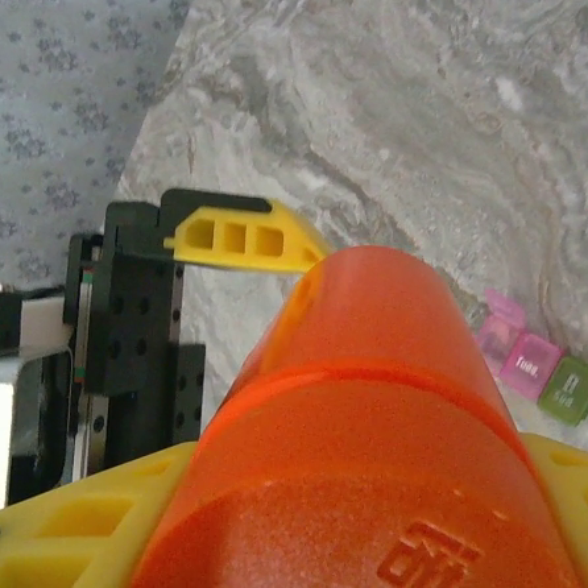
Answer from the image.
Prompt: To set a cup at the far left of the pair in the image, next to which object should it go, the pink cube at 534,357 or the orange bottle at 361,459?
Response: The orange bottle.

Prompt: If a cloth were dragged sideways across the view toward the right, which would be the final one it met, the pink cube at 534,357 or the orange bottle at 361,459?
Response: The pink cube.

Prompt: If they were matching objects, which would take up fewer pixels in this wrist-camera shot, the orange bottle at 361,459 or the pink cube at 534,357?
Response: The pink cube.

